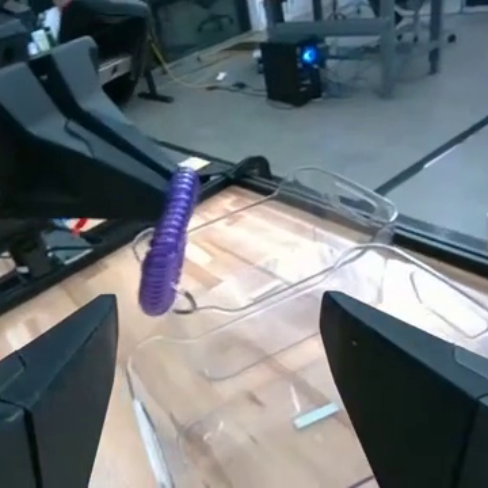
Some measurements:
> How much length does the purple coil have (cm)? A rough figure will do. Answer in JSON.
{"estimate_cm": 5}
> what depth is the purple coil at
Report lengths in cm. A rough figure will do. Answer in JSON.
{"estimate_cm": 13}
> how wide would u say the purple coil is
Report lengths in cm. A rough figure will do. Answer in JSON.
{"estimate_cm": 1}
